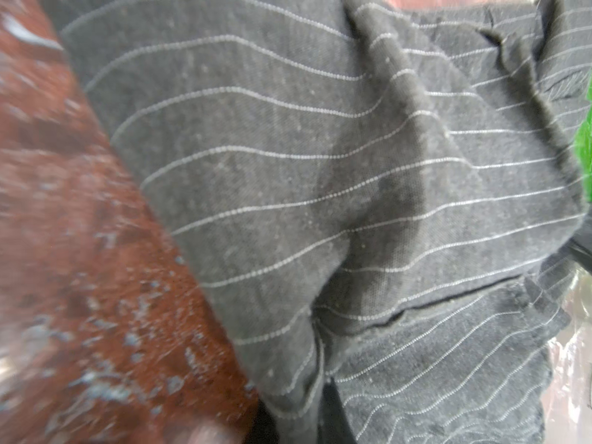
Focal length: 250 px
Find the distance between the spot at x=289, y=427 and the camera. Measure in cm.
Somewhere near 7.5 cm.
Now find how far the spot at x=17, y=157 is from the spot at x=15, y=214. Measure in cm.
Approximately 1.5 cm.
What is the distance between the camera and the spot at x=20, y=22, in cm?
Depth: 7.0 cm.
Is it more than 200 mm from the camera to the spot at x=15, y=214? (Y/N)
N
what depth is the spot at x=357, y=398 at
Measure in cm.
It's roughly 11.6 cm from the lens.
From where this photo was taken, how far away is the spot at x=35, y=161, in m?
About 0.073 m from the camera.
